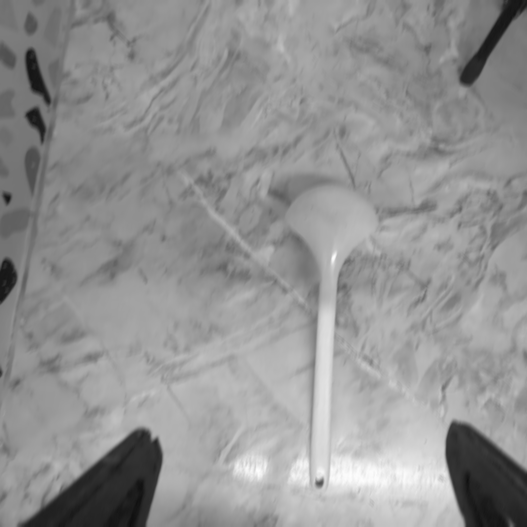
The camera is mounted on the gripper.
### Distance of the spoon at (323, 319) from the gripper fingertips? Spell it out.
Seventeen centimetres.

